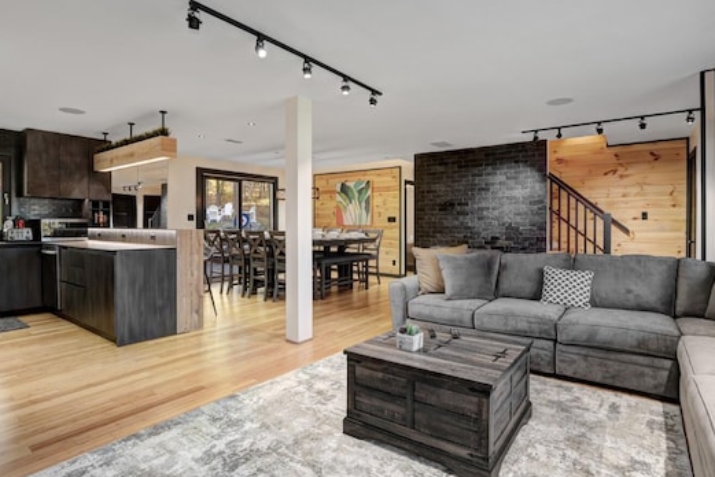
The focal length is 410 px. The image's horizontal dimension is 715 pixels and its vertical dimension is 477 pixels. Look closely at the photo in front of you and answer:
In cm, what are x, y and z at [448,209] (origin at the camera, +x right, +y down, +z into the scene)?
(162, -53, 726)

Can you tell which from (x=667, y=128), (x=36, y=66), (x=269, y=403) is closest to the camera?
(x=269, y=403)

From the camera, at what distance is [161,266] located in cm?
437

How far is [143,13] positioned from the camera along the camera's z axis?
2483 mm

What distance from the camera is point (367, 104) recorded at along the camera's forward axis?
444 cm

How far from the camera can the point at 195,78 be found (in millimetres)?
3636

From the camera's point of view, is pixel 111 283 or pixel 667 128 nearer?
pixel 111 283

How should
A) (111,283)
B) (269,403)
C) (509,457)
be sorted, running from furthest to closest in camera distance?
(111,283) > (269,403) > (509,457)

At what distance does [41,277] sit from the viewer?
18.0 feet

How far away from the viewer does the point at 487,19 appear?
2542 millimetres

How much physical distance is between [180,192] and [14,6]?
5848 millimetres

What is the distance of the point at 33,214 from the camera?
19.3ft

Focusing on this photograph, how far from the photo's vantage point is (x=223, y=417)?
258 centimetres

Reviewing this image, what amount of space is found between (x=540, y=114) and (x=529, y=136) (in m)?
1.33

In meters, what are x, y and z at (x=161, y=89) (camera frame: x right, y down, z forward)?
(-1.89, -1.44, 3.95)

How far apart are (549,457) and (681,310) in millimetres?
1936

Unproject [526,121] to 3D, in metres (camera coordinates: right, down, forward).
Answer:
(2.17, -1.51, 5.15)

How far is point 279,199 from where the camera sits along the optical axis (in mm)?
9992

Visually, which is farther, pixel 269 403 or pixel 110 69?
pixel 110 69

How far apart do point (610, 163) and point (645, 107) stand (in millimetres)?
2712

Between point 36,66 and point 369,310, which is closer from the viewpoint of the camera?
point 36,66

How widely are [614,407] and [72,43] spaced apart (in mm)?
4485

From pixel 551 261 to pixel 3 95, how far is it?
5607 mm
